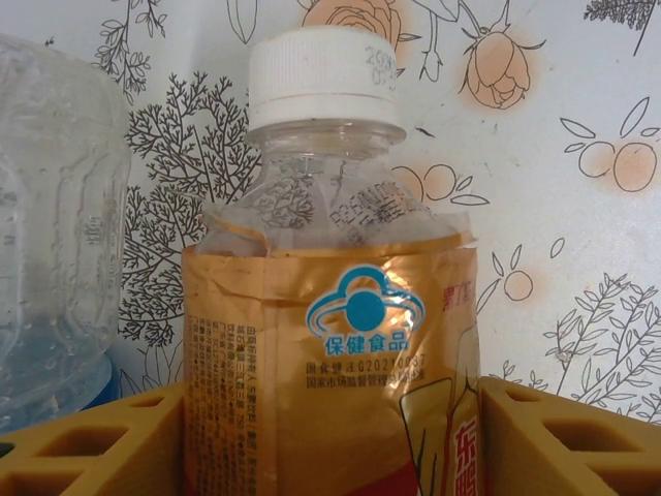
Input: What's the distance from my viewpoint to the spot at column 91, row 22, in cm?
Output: Roughly 11.1 cm.
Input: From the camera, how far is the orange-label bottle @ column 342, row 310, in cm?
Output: Roughly 6.2 cm.
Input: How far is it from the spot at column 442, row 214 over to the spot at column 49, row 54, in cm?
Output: Roughly 11.5 cm.
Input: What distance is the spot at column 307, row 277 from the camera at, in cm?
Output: Roughly 6.2 cm.
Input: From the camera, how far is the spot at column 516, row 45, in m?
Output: Roughly 0.105 m.
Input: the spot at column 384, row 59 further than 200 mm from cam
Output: No.
